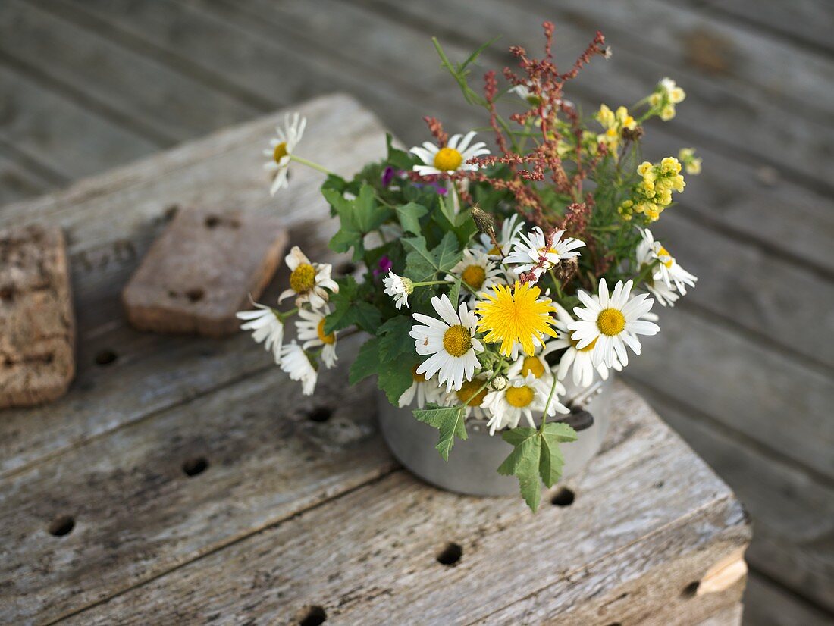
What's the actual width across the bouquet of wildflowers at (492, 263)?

24.0 centimeters

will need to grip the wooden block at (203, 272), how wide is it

8.2 centimeters

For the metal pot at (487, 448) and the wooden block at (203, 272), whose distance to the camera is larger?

the wooden block

